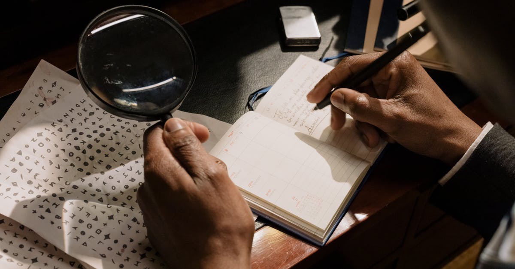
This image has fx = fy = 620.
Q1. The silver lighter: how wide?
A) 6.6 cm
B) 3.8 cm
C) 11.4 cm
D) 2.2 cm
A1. B) 3.8 cm

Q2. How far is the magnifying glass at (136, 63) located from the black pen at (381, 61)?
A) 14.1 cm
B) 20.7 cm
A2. B) 20.7 cm

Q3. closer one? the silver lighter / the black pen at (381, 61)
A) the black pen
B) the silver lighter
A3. A) the black pen

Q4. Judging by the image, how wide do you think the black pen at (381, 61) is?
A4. 0.9 cm

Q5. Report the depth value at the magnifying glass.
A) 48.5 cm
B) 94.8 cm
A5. A) 48.5 cm

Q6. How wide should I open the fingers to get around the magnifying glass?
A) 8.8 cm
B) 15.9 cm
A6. A) 8.8 cm

